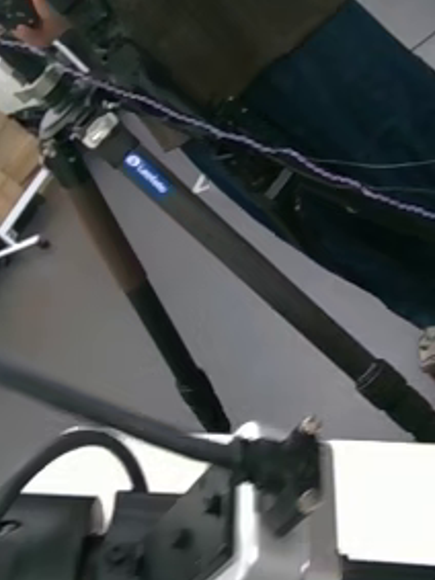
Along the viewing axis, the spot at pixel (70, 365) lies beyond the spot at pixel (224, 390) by 0.9 meters.
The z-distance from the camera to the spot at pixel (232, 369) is 2.4 meters.
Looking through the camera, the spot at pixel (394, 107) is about 1.3 meters away.
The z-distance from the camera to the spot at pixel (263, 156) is 0.9 meters.
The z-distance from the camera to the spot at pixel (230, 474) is 0.2 meters.
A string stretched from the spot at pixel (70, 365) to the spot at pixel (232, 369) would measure 1.0 meters.
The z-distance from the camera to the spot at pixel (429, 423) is 1.0 meters.
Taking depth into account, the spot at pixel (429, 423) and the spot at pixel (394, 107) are 0.6 meters apart.
